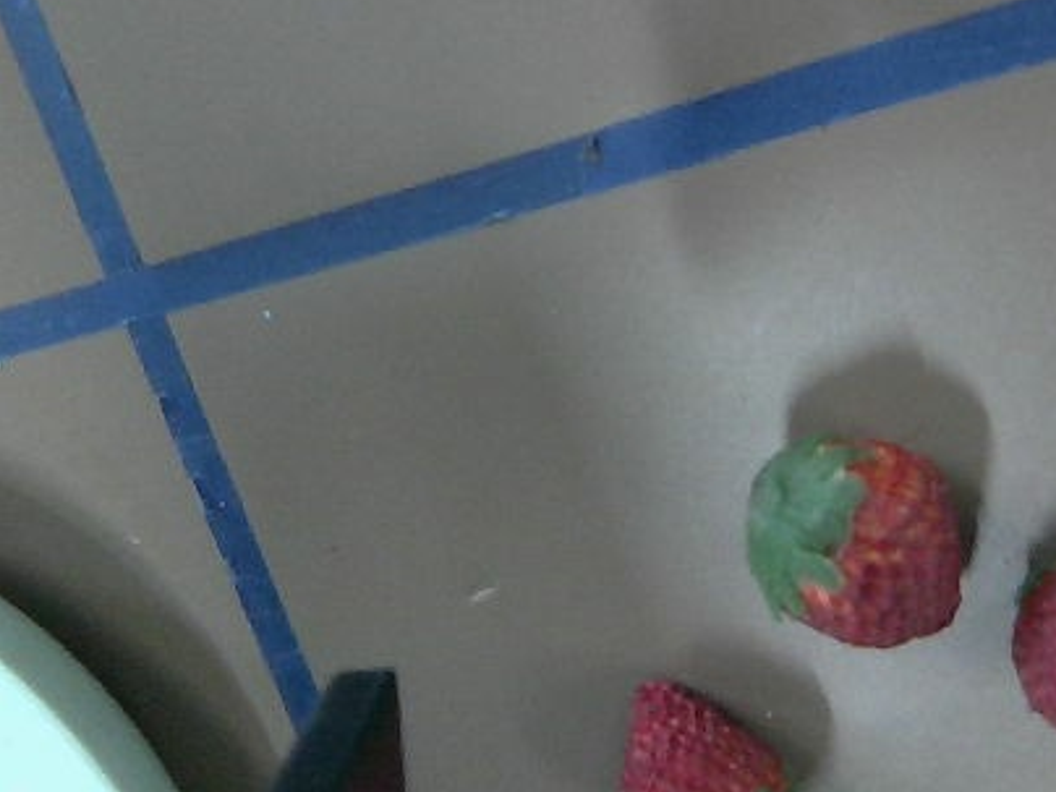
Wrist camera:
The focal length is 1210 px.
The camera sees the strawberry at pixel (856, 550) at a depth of 0.18 meters.
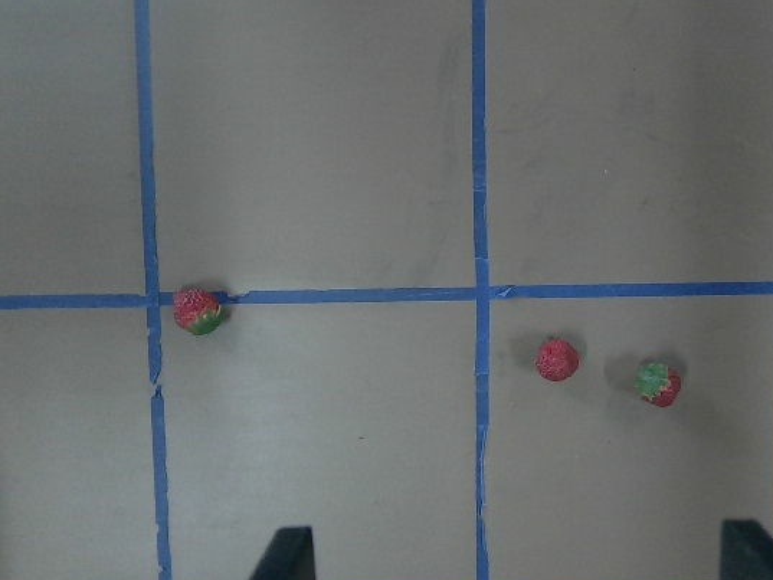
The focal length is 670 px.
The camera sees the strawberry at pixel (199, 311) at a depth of 0.47 meters.
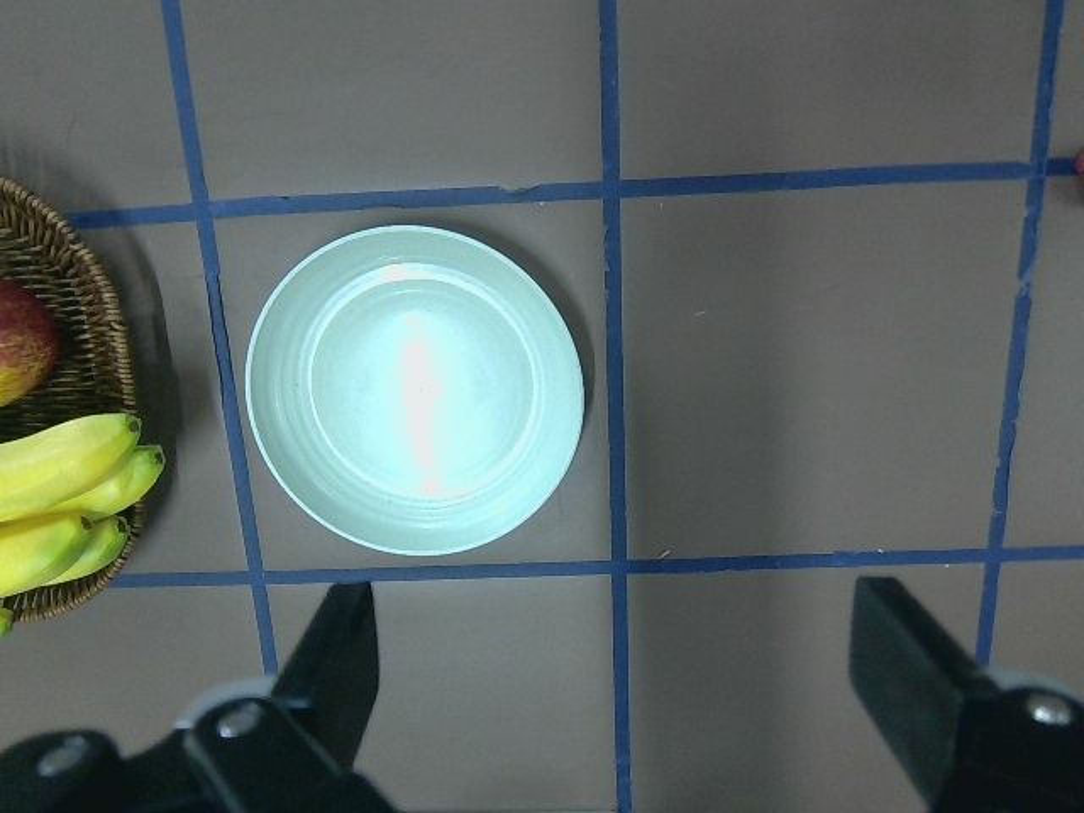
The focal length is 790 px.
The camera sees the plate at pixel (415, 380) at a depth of 0.48 meters.
